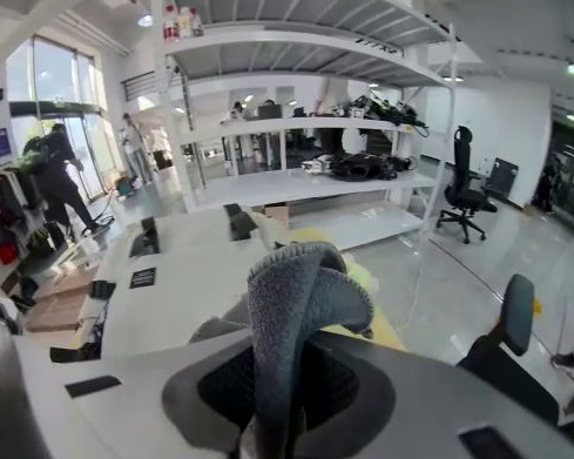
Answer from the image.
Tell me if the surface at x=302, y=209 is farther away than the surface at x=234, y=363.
yes
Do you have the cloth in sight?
yes
